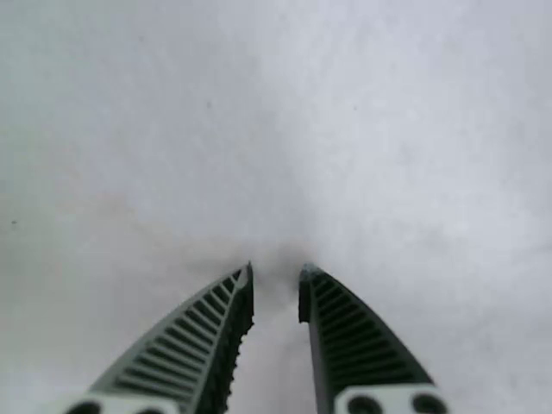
Does the camera see pixel <304, 84> at a greater distance than pixel <360, 272>? Write 1 for yes and 0 for no. -> 0
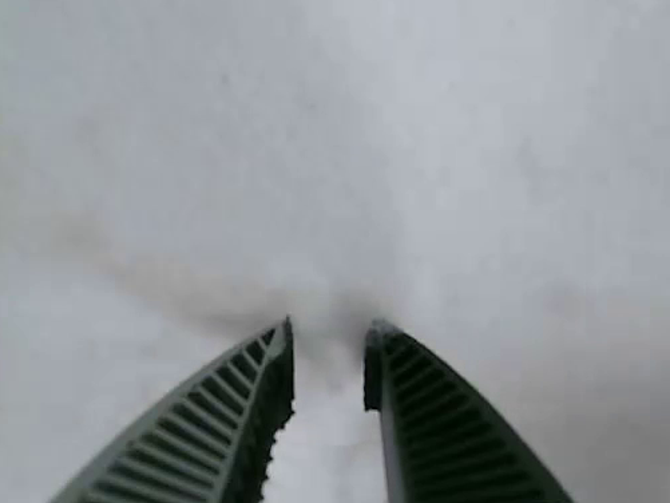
Does the camera see pixel <20, 458> at a greater distance than pixel <138, 133>? Write 1 for yes and 0 for no. -> 1
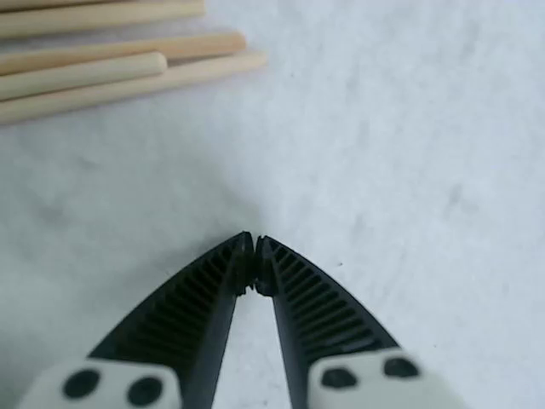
Does the camera see pixel <155, 77> at a greater distance than pixel <372, 256>? Write 1 for yes and 0 for no. -> 0
